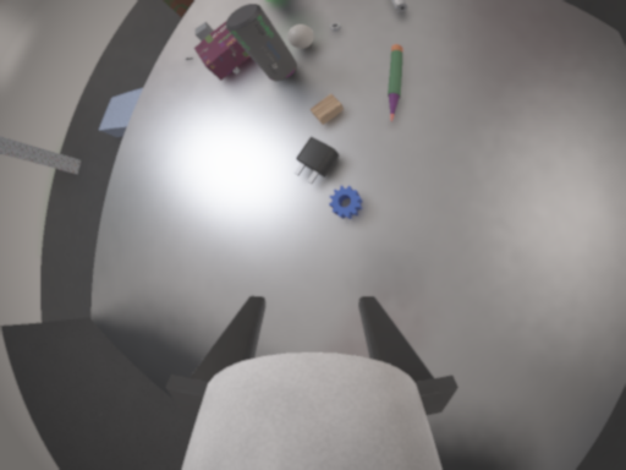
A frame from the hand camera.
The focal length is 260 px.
How far do I shift left or right to line up with the plug at [316, 158]? Give it in cm. -> 0.4cm to the right to line up with the plug at [316, 158].
Are the jaws nearer the block at [327, 109] or pixel [465, 86]? -> The nearer one: the block at [327, 109].
Gripper needs to face the marker at [395, 77]. What's the shift across and up/down? Give it in cm. -> Shift it 11.0cm to the right and 15.0cm up.
Up or down relative to the camera picture to get the arm pointing at the plug at [316, 158]? -> Should be up.
Can you tell me the distance from the gripper's fingers to the gear at [341, 197]? Give it in cm. -> The gear at [341, 197] is 20.8cm away.
